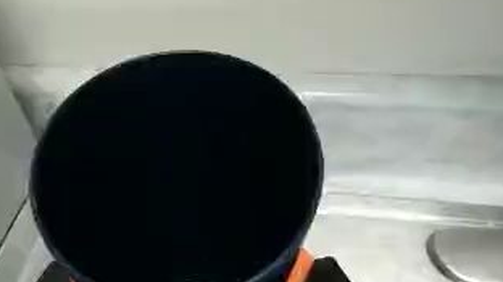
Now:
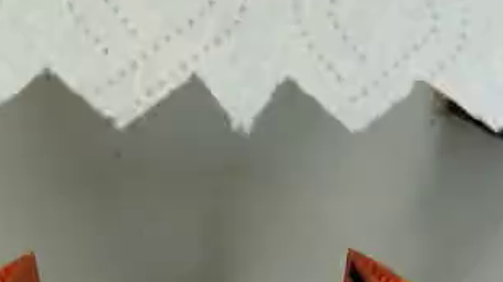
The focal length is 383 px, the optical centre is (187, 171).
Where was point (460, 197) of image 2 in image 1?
out of view
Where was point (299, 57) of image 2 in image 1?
out of view
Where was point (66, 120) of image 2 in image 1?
out of view
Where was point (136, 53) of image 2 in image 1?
out of view
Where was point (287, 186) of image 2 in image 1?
out of view
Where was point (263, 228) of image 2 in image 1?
out of view
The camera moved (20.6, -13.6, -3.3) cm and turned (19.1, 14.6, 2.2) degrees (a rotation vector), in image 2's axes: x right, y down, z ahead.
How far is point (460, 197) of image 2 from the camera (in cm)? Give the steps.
Same point in image 1: out of view, so can't triangulate
Depth: about 32.5 cm
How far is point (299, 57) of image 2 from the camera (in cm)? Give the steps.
Same point in image 1: out of view, so can't triangulate
Depth: about 6.9 cm
